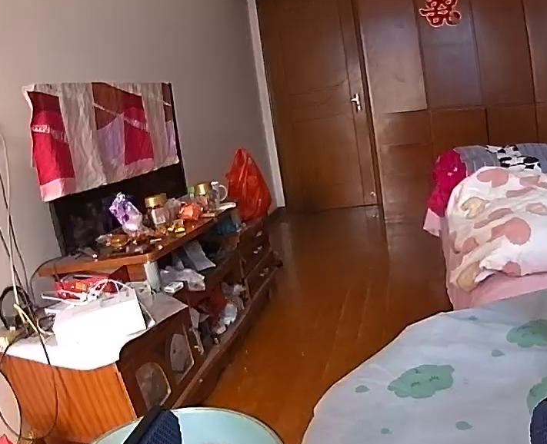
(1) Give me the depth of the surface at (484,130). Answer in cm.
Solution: The camera is 316.4 cm from the surface at (484,130).
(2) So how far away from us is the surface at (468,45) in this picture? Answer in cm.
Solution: About 304.4 cm.
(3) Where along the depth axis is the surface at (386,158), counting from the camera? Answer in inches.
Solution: Roughly 137.2 in from the viewpoint.
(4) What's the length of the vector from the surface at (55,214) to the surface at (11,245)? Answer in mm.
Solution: roughly 184 mm
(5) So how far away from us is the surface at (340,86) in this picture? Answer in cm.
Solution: About 392.2 cm.
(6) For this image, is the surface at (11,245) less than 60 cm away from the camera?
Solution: Nope.
